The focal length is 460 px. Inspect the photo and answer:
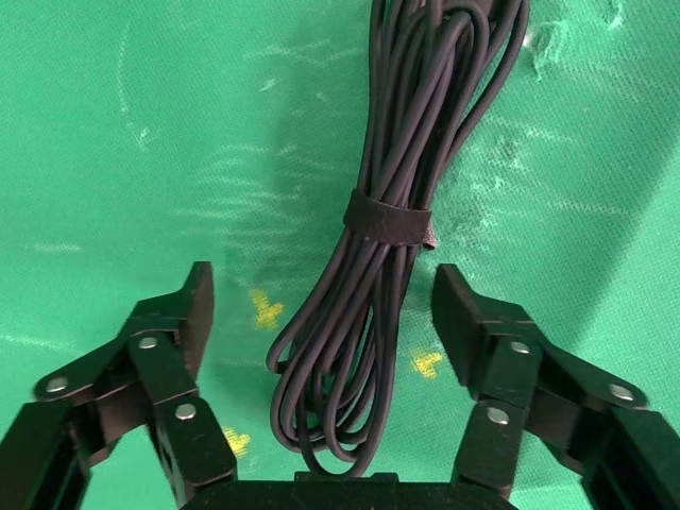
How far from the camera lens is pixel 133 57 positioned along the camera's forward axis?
0.153 metres

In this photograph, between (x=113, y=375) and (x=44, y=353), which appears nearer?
(x=113, y=375)

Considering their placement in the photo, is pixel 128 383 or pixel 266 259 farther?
pixel 266 259

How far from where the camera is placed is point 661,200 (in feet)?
0.545

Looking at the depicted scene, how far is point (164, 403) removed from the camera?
0.090 m

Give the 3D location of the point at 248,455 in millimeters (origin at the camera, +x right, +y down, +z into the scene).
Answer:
(-39, 85, 191)

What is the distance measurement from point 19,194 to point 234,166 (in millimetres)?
84

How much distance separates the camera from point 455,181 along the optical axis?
0.539 feet

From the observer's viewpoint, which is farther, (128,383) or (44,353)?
(44,353)

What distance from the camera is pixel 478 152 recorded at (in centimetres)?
16.2

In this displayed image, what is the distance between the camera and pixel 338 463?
0.188m

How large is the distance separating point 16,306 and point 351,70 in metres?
0.159

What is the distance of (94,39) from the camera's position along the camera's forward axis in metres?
0.152

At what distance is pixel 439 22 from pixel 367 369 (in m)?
0.112

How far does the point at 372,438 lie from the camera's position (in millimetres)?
162

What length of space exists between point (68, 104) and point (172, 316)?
0.093 meters

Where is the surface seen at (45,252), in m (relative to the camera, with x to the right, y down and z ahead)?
(-0.115, -0.001, 0.170)

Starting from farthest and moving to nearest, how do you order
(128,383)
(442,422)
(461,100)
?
1. (442,422)
2. (461,100)
3. (128,383)

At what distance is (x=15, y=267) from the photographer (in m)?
0.172

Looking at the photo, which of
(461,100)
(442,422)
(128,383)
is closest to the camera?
(128,383)

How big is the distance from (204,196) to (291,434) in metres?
0.095

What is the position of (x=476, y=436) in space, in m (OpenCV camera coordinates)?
(0.025, 0.034, 0.089)

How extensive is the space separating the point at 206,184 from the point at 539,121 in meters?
0.115
